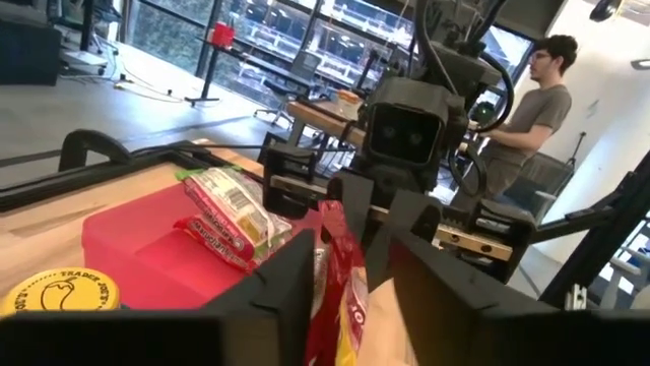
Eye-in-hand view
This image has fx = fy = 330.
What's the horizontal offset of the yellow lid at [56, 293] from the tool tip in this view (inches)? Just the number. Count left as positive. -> 5.9
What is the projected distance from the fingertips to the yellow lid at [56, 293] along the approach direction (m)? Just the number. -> 0.041
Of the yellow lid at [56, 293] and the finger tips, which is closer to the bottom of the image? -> the yellow lid at [56, 293]
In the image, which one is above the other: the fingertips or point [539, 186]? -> point [539, 186]
